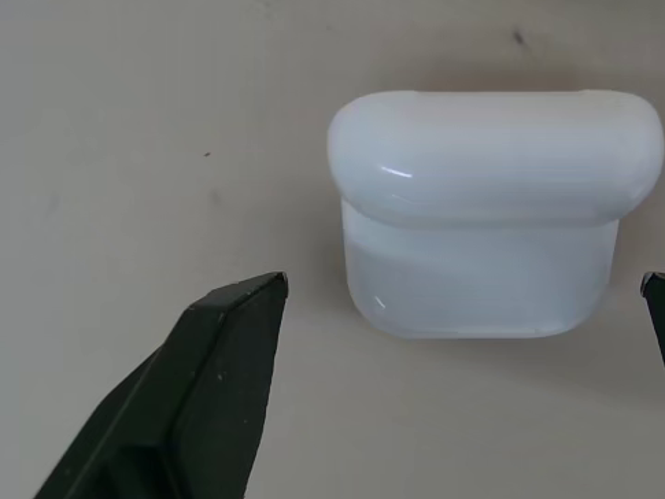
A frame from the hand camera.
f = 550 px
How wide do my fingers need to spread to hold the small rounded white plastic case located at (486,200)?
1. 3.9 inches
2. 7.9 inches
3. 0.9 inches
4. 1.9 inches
4. 1.9 inches
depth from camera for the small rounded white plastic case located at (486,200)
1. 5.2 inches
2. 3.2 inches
2. 3.2 inches
